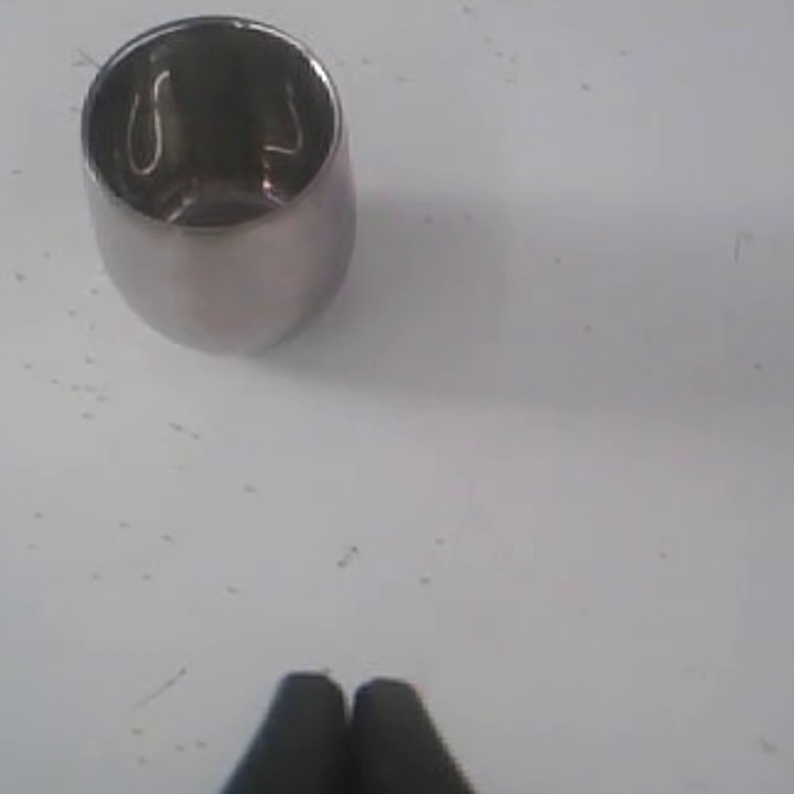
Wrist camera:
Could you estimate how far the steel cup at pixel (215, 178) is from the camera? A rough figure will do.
37 cm or so.
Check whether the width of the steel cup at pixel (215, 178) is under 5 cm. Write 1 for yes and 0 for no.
0
